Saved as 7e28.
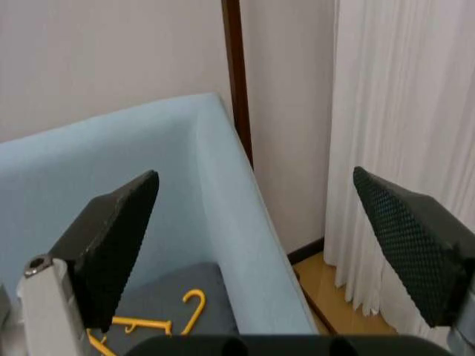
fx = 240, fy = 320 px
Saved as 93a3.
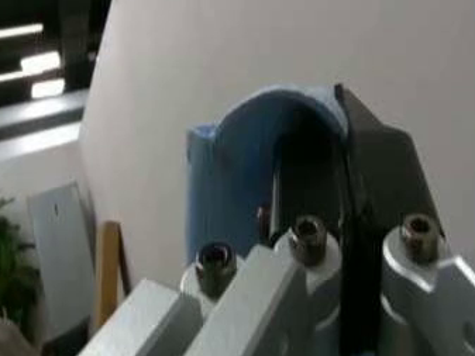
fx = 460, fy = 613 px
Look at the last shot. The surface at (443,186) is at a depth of 713 mm.
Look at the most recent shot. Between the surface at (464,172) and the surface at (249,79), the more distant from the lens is the surface at (249,79).
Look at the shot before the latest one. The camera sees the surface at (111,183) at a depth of 621 mm.
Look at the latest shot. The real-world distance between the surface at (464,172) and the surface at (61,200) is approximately 4812 mm.
